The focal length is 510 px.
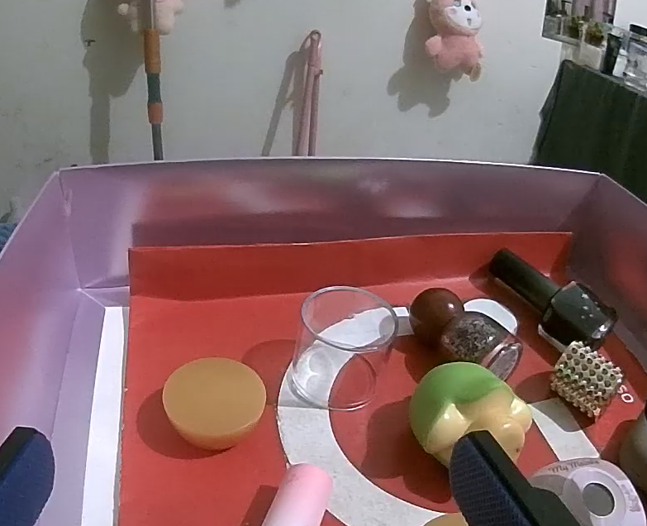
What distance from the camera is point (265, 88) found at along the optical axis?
1.22 m

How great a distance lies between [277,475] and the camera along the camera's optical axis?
0.554 feet

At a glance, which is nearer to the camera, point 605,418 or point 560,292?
point 605,418

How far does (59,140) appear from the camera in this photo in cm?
114.8

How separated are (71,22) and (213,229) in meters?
1.08

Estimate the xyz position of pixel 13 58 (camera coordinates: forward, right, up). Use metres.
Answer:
(1.003, -0.732, 0.517)

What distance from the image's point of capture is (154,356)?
0.21 metres

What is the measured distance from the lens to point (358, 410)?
20.0cm

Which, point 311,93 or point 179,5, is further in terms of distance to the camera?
point 311,93

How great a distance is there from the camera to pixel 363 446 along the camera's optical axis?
185 mm

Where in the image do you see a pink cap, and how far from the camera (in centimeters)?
(298,509), 14.0 centimeters

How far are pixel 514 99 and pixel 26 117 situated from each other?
1.35 metres

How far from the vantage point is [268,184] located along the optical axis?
9.43 inches

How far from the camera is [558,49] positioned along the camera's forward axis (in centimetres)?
133.9

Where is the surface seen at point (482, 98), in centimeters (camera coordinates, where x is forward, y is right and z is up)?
(137.1, 46.7, 47.3)

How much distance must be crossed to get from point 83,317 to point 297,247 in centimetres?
10.9

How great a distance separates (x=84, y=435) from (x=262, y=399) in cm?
7.0

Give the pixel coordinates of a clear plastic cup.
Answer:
[340, 356]
